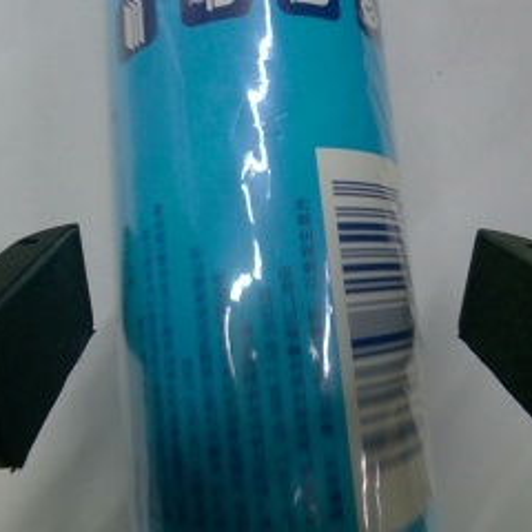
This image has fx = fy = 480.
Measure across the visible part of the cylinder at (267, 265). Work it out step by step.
Physical size ≈ 4.8 cm
Edge pixels: (121, 272), (407, 259)
Size in the image = √((407 - 121)² + (272 - 259)²) = 286 px
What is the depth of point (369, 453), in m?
0.072
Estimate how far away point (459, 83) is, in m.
0.139
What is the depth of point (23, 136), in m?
0.133
